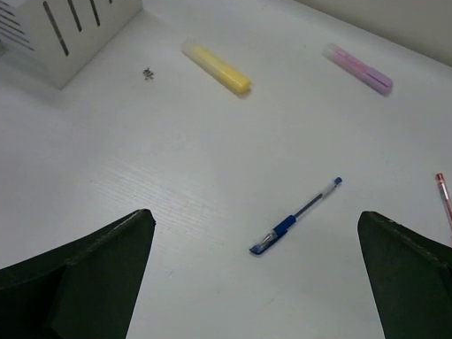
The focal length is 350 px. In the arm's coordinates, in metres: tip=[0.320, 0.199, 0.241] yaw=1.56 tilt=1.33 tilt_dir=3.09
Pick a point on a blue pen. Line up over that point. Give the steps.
Blue pen: pixel (277, 233)
Going straight down, the gripper lands at: (223, 293)
Offset right in the picture ≈ 0.057 m
Offset up in the picture ≈ 0.066 m
Picture right, in the arm's axes = (cos(yaw), sin(yaw)) = (cos(1.56), sin(1.56)) = (0.011, 1.000)
Picture up, in the arm's axes = (-sin(yaw), cos(yaw)) = (-1.000, 0.011)
Move = offset right * picture right + offset up * picture up = 0.057 * (0.011, 1.000) + 0.066 * (-1.000, 0.011) = (-0.065, 0.058) m
Goal = tip + move = (0.320, 0.199) + (-0.065, 0.058) = (0.255, 0.257) m
Distance to move = sqrt((-0.065)^2 + 0.058^2) = 0.087 m
Lined up already (within 0.02 m)? 0.087 >= 0.02, so no
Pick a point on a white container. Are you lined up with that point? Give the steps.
White container: pixel (58, 18)
Going straight down, the gripper lands at: (223, 293)
Offset right in the picture ≈ -0.203 m
Offset up in the picture ≈ 0.279 m
Picture right, in the arm's axes = (cos(yaw), sin(yaw)) = (cos(1.56), sin(1.56)) = (0.011, 1.000)
Picture up, in the arm's axes = (-sin(yaw), cos(yaw)) = (-1.000, 0.011)
Move = offset right * picture right + offset up * picture up = -0.203 * (0.011, 1.000) + 0.279 * (-1.000, 0.011) = (-0.281, -0.200) m
Goal = tip + move = (0.320, 0.199) + (-0.281, -0.200) = (0.039, -0.001) m
Distance to move = sqrt((-0.281)^2 + (-0.200)^2) = 0.345 m
Lined up (within 0.02 m)? 0.345 >= 0.02, so no
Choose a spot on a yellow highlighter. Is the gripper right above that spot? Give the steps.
Yellow highlighter: pixel (230, 77)
Going straight down, the gripper lands at: (223, 293)
Offset right in the picture ≈ -0.004 m
Offset up in the picture ≈ 0.276 m
Picture right, in the arm's axes = (cos(yaw), sin(yaw)) = (cos(1.56), sin(1.56)) = (0.011, 1.000)
Picture up, in the arm's axes = (-sin(yaw), cos(yaw)) = (-1.000, 0.011)
Move = offset right * picture right + offset up * picture up = -0.004 * (0.011, 1.000) + 0.276 * (-1.000, 0.011) = (-0.276, -0.001) m
Goal = tip + move = (0.320, 0.199) + (-0.276, -0.001) = (0.044, 0.198) m
Distance to move = sqrt((-0.276)^2 + (-0.001)^2) = 0.276 m
Lined up (within 0.02 m)? 0.276 >= 0.02, so no
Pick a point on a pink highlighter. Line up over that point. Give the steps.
Pink highlighter: pixel (369, 75)
Going straight down, the gripper lands at: (223, 293)
Offset right in the picture ≈ 0.202 m
Offset up in the picture ≈ 0.308 m
Picture right, in the arm's axes = (cos(yaw), sin(yaw)) = (cos(1.56), sin(1.56)) = (0.011, 1.000)
Picture up, in the arm's axes = (-sin(yaw), cos(yaw)) = (-1.000, 0.011)
Move = offset right * picture right + offset up * picture up = 0.202 * (0.011, 1.000) + 0.308 * (-1.000, 0.011) = (-0.306, 0.205) m
Goal = tip + move = (0.320, 0.199) + (-0.306, 0.205) = (0.014, 0.404) m
Distance to move = sqrt((-0.306)^2 + 0.205^2) = 0.368 m
Lined up already (within 0.02 m)? 0.368 >= 0.02, so no
